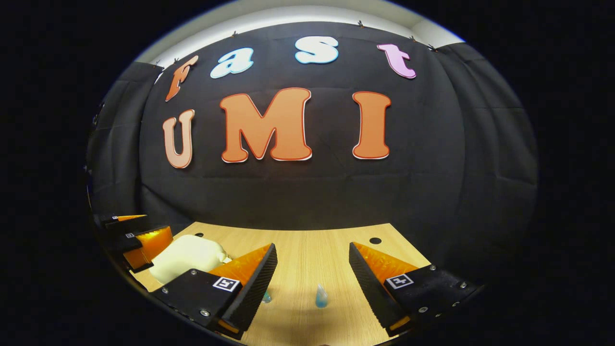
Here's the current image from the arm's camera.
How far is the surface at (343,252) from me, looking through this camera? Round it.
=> 50 centimetres
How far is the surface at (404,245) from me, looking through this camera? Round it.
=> 47 centimetres
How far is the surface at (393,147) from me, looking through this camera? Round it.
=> 55 centimetres
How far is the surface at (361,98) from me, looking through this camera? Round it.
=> 49 centimetres
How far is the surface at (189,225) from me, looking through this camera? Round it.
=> 66 centimetres
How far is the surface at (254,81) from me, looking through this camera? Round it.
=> 46 centimetres
